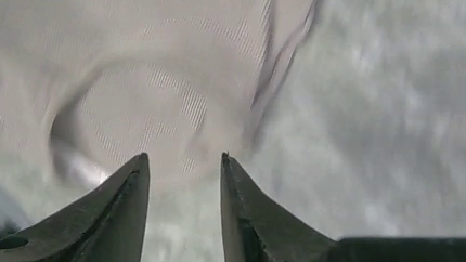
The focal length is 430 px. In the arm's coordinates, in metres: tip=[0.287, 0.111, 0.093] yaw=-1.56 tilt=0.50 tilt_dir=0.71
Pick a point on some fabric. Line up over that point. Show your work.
Fabric: pixel (114, 5)
Going straight down, the gripper lands at: (246, 70)
Error right in the image: about -0.074 m
Error up in the image: about 0.028 m
Image right, in the arm's axes = (cos(yaw), sin(yaw)) = (cos(-1.56), sin(-1.56)) = (0.011, -1.000)
Image up, in the arm's axes = (-sin(yaw), cos(yaw)) = (1.000, 0.011)
Move = error right * image right + error up * image up = -0.074 * (0.011, -1.000) + 0.028 * (1.000, 0.011) = (0.027, 0.074) m
Goal = tip + move = (0.287, 0.111) + (0.027, 0.074) = (0.314, 0.185) m
Distance to move = sqrt(0.027^2 + 0.074^2) = 0.079 m
Lined up to begin with (within 0.02 m)? 0.079 >= 0.02, so no
